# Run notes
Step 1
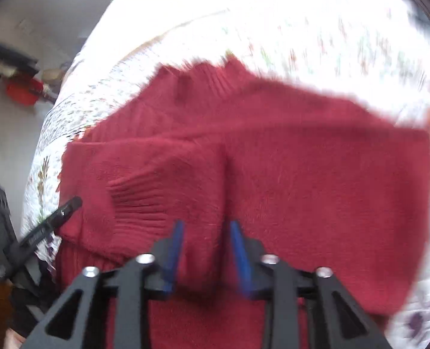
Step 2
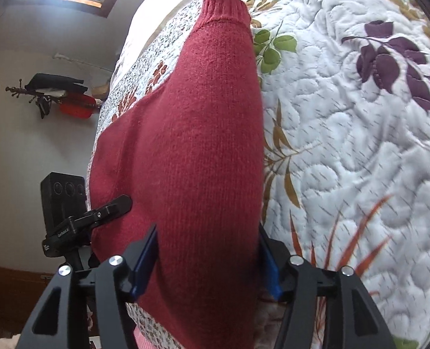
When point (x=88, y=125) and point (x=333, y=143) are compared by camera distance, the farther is point (x=88, y=125).
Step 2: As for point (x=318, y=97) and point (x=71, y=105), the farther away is point (x=71, y=105).
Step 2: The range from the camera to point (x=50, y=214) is 15.9 cm.
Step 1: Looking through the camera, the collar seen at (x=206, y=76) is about 18.8 cm away.
